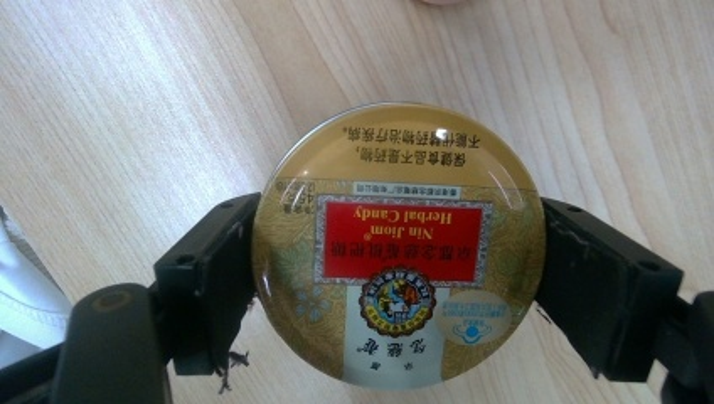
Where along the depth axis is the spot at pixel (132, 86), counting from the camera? 5.5 inches
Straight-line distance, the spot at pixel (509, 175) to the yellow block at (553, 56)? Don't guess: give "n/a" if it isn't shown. n/a
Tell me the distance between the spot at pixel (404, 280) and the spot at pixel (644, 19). 6.6 inches
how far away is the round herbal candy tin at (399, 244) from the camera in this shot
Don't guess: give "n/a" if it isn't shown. 3.2 inches
